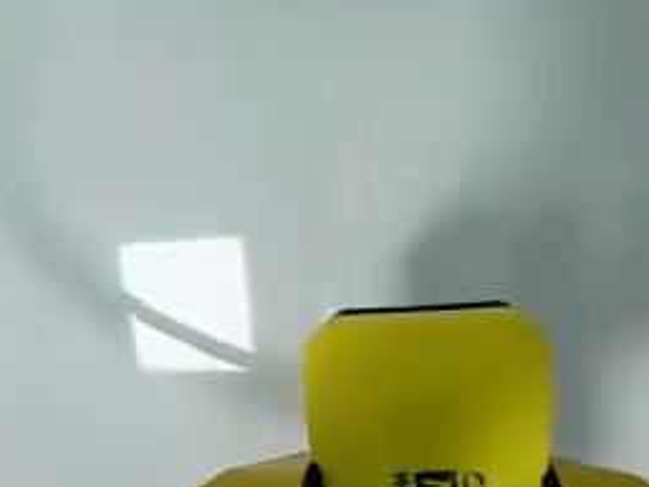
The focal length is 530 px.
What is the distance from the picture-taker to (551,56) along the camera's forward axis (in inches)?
5.61

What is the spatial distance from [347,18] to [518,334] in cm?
10.6

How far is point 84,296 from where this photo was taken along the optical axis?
0.584 ft

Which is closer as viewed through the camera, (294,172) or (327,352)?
(327,352)

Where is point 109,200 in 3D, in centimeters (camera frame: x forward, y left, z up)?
(17.1, 7.4, 1.4)

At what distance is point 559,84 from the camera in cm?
14.3

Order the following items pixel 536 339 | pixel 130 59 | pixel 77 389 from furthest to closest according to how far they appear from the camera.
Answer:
1. pixel 77 389
2. pixel 130 59
3. pixel 536 339

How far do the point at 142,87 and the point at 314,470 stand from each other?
128 millimetres

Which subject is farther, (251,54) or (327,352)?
(251,54)

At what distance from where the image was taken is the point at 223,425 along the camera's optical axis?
17.8 centimetres

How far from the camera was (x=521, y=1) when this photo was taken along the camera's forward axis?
14.1cm

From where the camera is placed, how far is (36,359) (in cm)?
18.7

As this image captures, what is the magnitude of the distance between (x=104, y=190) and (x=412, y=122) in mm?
104

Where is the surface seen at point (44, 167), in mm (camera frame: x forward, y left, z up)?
(173, 103, 26)

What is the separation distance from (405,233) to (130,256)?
92 millimetres

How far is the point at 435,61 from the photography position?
148mm

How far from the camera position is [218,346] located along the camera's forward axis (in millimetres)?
173

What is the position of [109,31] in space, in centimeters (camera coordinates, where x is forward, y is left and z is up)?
(16.1, 7.6, 7.0)

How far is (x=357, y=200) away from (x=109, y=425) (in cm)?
12.8

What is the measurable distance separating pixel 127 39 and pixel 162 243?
0.226 ft

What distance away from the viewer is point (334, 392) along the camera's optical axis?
9.8 centimetres

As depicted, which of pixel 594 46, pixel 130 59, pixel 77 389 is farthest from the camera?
pixel 77 389

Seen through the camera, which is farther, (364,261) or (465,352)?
(364,261)
